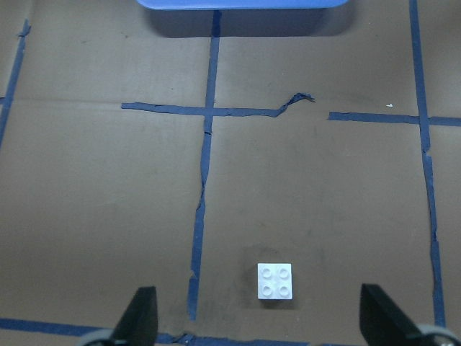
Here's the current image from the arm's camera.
1. Width of the white block please.
It's about 0.031 metres across.
